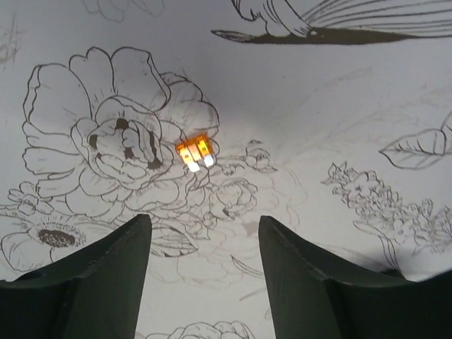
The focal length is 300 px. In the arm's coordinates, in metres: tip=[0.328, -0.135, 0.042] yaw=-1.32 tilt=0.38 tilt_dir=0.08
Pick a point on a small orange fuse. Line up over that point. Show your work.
Small orange fuse: pixel (196, 149)
Going straight down, the gripper lands at: (193, 185)
Error right in the picture ~ 0.002 m
Error up in the picture ~ 0.025 m
Picture right, in the arm's axes = (cos(yaw), sin(yaw)) = (cos(-1.32), sin(-1.32)) = (0.248, -0.969)
Picture up, in the arm's axes = (-sin(yaw), cos(yaw)) = (0.969, 0.248)
Move = error right * picture right + error up * picture up = 0.002 * (0.248, -0.969) + 0.025 * (0.969, 0.248) = (0.025, 0.004) m
Goal = tip + move = (0.328, -0.135) + (0.025, 0.004) = (0.353, -0.131) m
Length of the move = sqrt(0.025**2 + 0.004**2) = 0.025 m
Lined up to begin with (within 0.02 m)? 0.025 >= 0.02, so no
